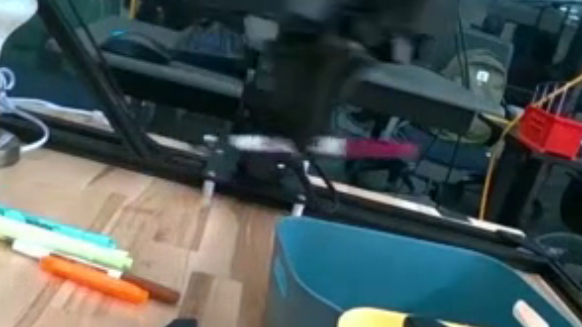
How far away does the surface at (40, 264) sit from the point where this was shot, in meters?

0.466

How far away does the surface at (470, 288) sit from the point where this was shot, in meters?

0.531

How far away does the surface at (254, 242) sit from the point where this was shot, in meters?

0.637

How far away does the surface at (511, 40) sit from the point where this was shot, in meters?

3.434

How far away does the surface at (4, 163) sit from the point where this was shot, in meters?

0.642

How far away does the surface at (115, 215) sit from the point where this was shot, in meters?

0.605

